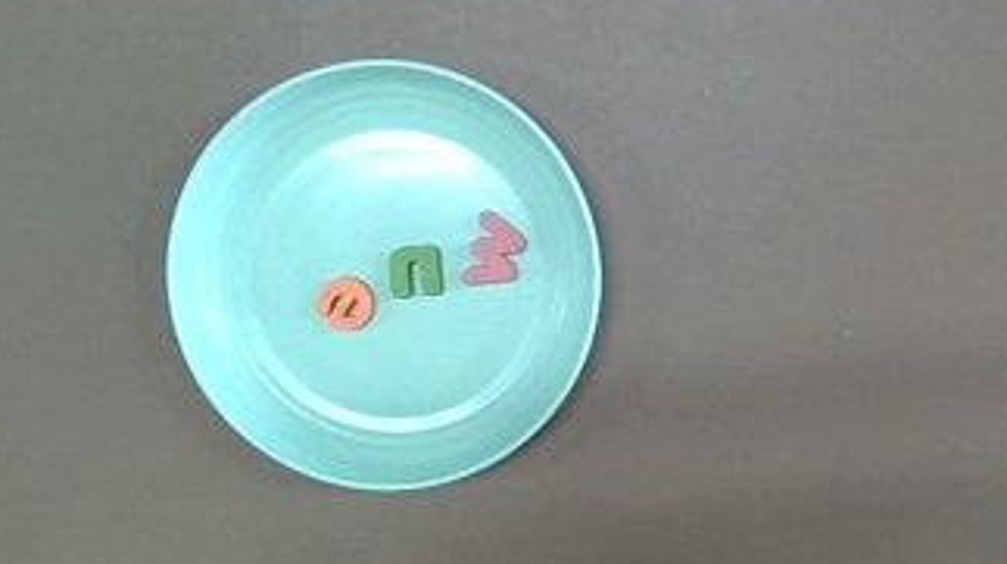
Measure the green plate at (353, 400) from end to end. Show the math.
True size ≈ 20.0 cm
Opposite edges: (166, 275), (603, 275)
Apparent size = 603 - 166 = 437 px
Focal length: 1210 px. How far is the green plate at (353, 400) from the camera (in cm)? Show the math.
Depth = focal length × true size / apparent size = 1210 × 20.0 / 437 = 55.4 cm
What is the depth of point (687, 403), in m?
0.581
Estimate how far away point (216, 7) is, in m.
0.566
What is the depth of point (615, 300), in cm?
57.7
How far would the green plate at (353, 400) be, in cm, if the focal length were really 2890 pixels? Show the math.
Depth = focal length × true size / apparent size = 2890 × 20.0 / 437 = 132.3 cm
